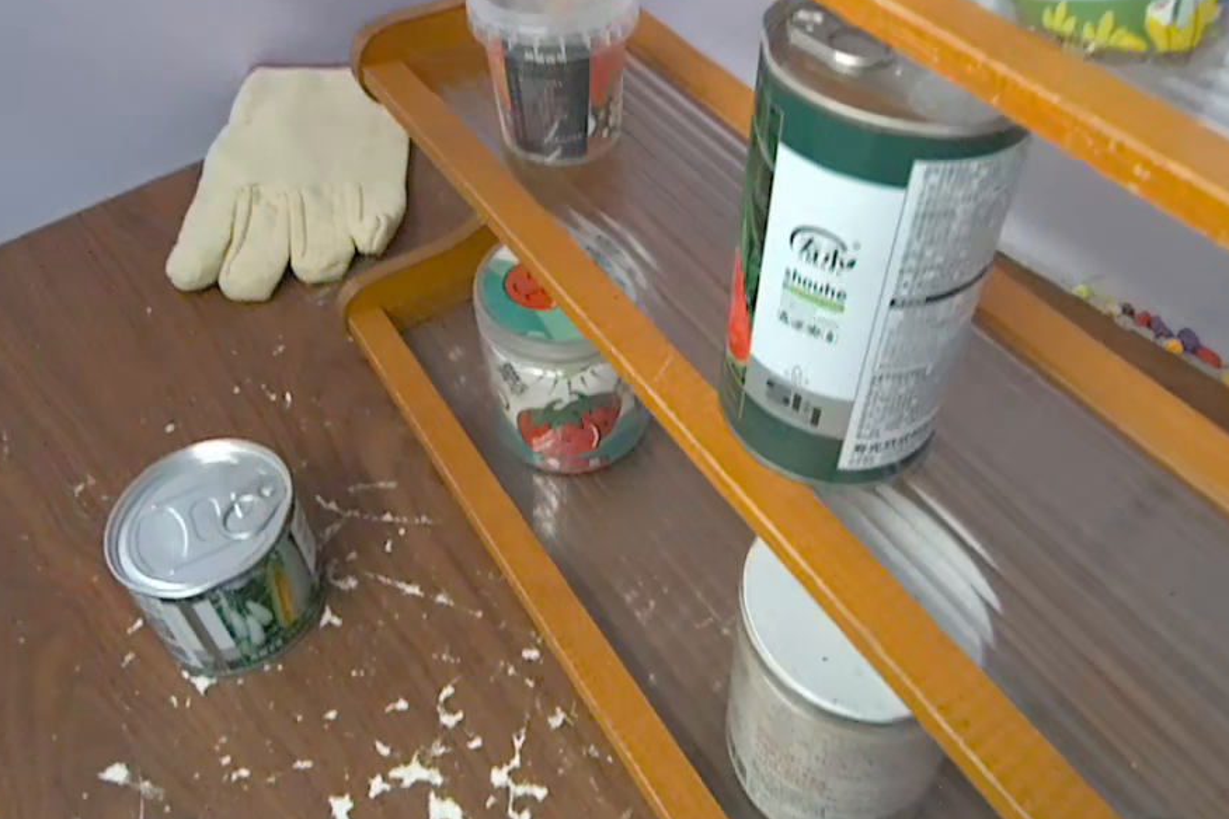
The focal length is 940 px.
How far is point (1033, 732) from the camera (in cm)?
24.3
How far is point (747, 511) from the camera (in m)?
0.291
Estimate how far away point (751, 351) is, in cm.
28.2
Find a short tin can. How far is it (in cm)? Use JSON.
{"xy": [212, 551], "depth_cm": 39.2}
